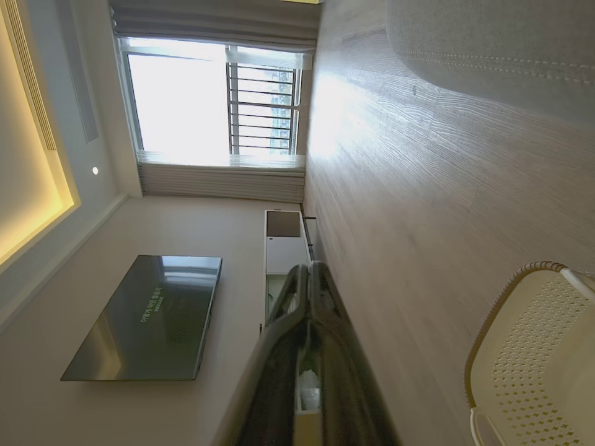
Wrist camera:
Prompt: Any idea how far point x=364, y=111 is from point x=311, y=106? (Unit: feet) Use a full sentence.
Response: The 3D distance between point x=364, y=111 and point x=311, y=106 comes to 6.6 feet.

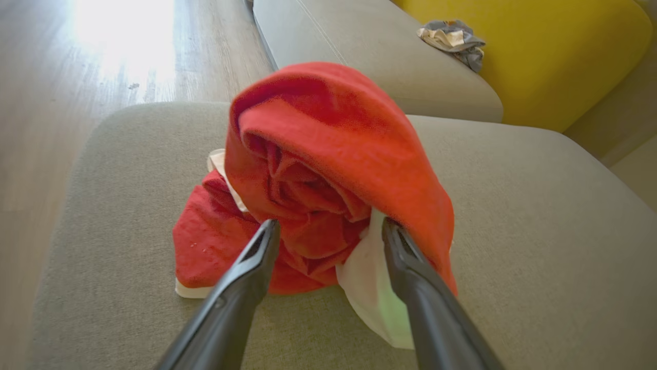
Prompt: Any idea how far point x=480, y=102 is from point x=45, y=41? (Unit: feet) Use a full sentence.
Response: The 3D distance between point x=480, y=102 and point x=45, y=41 comes to 4.9 feet.

